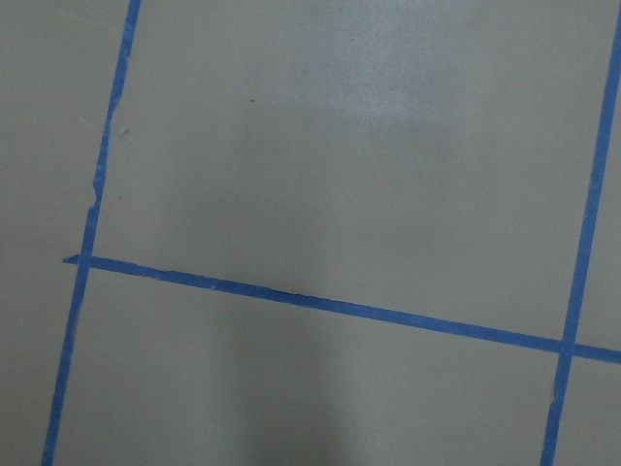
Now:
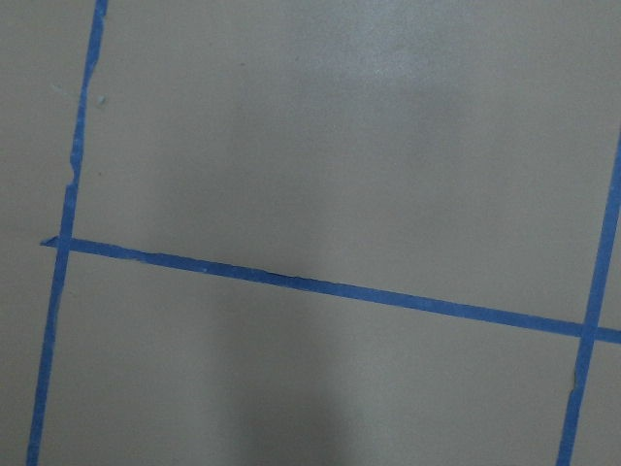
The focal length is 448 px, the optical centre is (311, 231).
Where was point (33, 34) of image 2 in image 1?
[63, 71]
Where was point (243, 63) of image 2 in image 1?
[252, 100]
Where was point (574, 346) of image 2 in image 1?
[554, 361]
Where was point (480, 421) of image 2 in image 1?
[467, 431]
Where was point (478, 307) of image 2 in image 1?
[465, 324]
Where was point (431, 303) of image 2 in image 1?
[422, 320]
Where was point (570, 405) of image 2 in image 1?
[550, 416]
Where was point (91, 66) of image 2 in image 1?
[115, 100]
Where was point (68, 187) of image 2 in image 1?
[90, 210]
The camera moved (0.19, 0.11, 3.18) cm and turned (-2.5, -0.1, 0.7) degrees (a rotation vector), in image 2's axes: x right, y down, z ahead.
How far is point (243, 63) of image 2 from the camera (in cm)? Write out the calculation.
Same point in image 1: (252, 100)
Lens distortion: small
Without the rotation = (252, 100) rotated by (2.5, 0.1, -0.7) degrees = (250, 79)
Disparity in y = 79 - 63 = 16 px
Pixels from centre = 79 - 231 = -152 px
Depth = (focal length * move down - pixels from centre * move ahead) / disparity = (448 * 0.11 - (-152) * 3.18) / 16 = (49.28 - (-483.36)) / 16 = 532.64 / 16 = 33.3 cm
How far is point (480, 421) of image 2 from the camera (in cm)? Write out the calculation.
Same point in image 1: (467, 431)
Lens distortion: small
Without the rotation = (467, 431) rotated by (2.5, 0.1, -0.7) degrees = (467, 406)
Disparity in y = 406 - 421 = -15 px
Pixels from centre = 406 - 231 = 175 px
Depth = (focal length * move down - pixels from centre * move ahead) / disparity = (448 * 0.11 - 175 * 3.18) / (-15) = (49.28 - 556.5) / (-15) = -507.22 / (-15) = 33.8 cm
